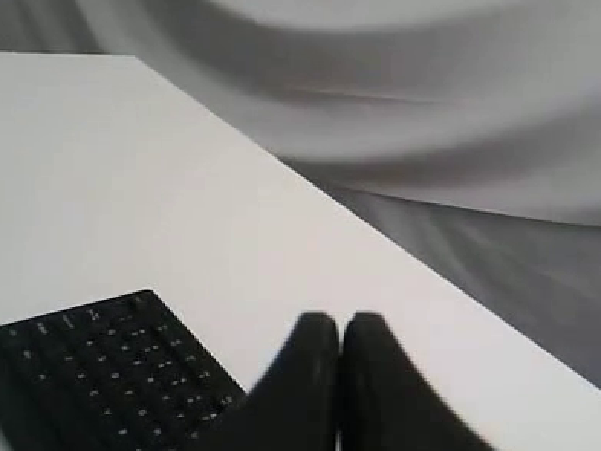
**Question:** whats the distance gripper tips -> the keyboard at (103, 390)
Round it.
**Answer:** 0.42 metres.

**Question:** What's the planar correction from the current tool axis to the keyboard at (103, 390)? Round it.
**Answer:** 0.15 metres to the left, then 0.22 metres down.

